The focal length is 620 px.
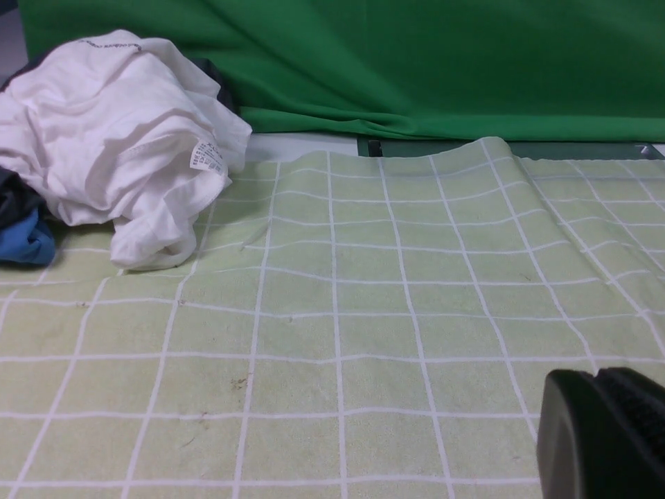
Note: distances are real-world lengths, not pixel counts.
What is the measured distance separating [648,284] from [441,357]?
0.526 ft

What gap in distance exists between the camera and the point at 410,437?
1.000ft

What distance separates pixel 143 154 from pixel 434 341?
0.235m

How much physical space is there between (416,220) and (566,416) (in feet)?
1.293

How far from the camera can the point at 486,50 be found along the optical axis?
608 millimetres

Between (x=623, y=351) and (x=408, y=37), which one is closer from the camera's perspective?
(x=623, y=351)

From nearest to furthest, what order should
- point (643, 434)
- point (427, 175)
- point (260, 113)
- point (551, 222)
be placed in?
point (643, 434) < point (551, 222) < point (427, 175) < point (260, 113)

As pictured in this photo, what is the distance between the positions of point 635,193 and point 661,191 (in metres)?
0.025

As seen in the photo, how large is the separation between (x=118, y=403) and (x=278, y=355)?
0.086 m

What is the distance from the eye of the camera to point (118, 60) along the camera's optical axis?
482 mm

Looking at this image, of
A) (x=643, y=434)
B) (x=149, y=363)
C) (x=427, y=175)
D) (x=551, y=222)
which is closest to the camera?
(x=643, y=434)

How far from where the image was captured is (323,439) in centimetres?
30.3

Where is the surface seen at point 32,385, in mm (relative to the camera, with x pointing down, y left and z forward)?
(71, 155, 329)

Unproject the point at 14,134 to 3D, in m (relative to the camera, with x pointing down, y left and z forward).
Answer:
(-0.079, 0.218, 0.440)

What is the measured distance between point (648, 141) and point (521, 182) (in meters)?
0.211

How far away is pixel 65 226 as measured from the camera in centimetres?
46.7

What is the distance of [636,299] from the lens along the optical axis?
1.300 feet

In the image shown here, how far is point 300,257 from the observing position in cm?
43.4

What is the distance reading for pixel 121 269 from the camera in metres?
0.425

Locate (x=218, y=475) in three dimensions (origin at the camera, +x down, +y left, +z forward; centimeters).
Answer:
(10.2, 5.1, 28.4)

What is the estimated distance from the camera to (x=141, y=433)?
304 millimetres

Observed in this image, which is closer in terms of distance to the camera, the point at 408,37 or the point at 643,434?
the point at 643,434

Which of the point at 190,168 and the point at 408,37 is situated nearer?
the point at 190,168
